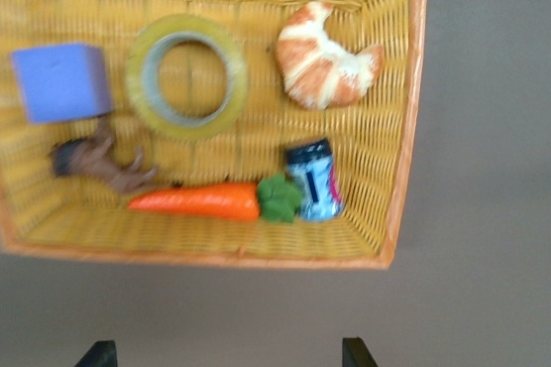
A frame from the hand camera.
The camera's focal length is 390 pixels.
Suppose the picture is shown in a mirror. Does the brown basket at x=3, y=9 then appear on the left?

no

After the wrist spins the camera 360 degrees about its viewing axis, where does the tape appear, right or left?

left

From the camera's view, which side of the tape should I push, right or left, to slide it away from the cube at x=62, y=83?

left

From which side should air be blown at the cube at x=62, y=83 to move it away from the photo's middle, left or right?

right

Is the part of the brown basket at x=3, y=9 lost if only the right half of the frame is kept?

yes

